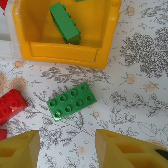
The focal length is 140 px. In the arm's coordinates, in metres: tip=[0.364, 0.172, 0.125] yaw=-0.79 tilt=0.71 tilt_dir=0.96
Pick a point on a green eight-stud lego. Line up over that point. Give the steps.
Green eight-stud lego: at (71, 102)
Where the gripper would land: (78, 127)
Offset right in the picture ~ -0.007 m
Offset up in the picture ~ 0.035 m
Picture right, in the arm's axes = (cos(yaw), sin(yaw)) = (cos(-0.79), sin(-0.79)) = (0.704, -0.710)
Picture up, in the arm's axes = (-sin(yaw), cos(yaw)) = (0.710, 0.704)
Move = offset right * picture right + offset up * picture up = -0.007 * (0.704, -0.710) + 0.035 * (0.710, 0.704) = (0.020, 0.030) m
Target = tip + move = (0.364, 0.172) + (0.020, 0.030) = (0.384, 0.202) m
Length of the move = sqrt(0.020**2 + 0.030**2) = 0.036 m
Lined up before the move (within 0.02 m)? 0.036 >= 0.02, so no
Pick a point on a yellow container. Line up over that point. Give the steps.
Yellow container: at (65, 55)
Where the gripper would land: (78, 127)
Offset right in the picture ~ -0.012 m
Offset up in the picture ~ 0.095 m
Picture right, in the arm's axes = (cos(yaw), sin(yaw)) = (cos(-0.79), sin(-0.79)) = (0.704, -0.710)
Picture up, in the arm's axes = (-sin(yaw), cos(yaw)) = (0.710, 0.704)
Move = offset right * picture right + offset up * picture up = -0.012 * (0.704, -0.710) + 0.095 * (0.710, 0.704) = (0.059, 0.075) m
Target = tip + move = (0.364, 0.172) + (0.059, 0.075) = (0.423, 0.247) m
Length of the move = sqrt(0.059**2 + 0.075**2) = 0.095 m
Lined up before the move (within 0.02 m)? 0.095 >= 0.02, so no
